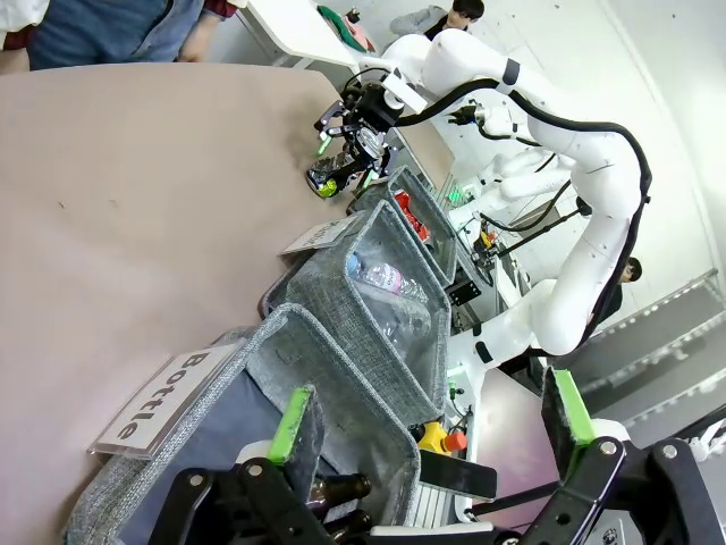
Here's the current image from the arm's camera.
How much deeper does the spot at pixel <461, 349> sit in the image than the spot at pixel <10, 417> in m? by 0.744 m
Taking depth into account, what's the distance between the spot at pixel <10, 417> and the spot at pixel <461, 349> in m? Best guess: 0.901 m.
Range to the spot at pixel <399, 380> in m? I'd estimate 0.443 m.
